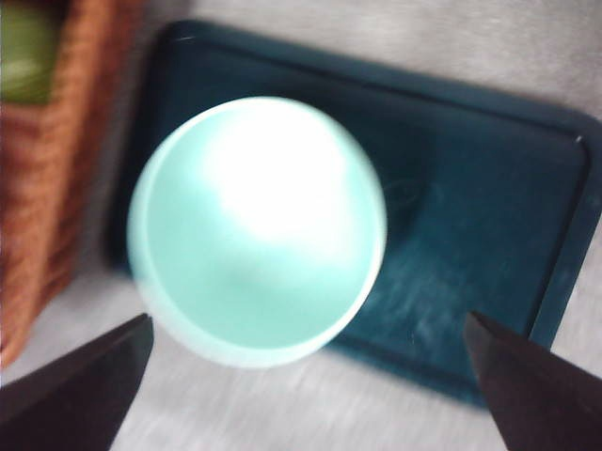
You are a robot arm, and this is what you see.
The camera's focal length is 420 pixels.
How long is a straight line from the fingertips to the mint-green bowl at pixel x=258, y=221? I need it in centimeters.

I'd put it at 13.1 cm.

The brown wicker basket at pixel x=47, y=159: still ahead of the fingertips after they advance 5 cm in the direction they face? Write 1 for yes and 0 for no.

1

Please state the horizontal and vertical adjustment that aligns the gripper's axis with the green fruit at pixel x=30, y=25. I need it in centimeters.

The in-plane displacement from the gripper axis to the green fruit at pixel x=30, y=25 amounts to 14.6 cm to the left and 8.9 cm up.

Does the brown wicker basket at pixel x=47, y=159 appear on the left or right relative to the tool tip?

My answer: left.

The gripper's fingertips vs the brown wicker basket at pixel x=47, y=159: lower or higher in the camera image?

The gripper's fingertips are lower in the camera image.

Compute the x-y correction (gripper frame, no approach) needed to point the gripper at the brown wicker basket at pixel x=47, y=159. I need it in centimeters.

It's 13.2 cm to the left and 2.5 cm up.

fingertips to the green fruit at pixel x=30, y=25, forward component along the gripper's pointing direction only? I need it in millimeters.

Close to 140 mm.

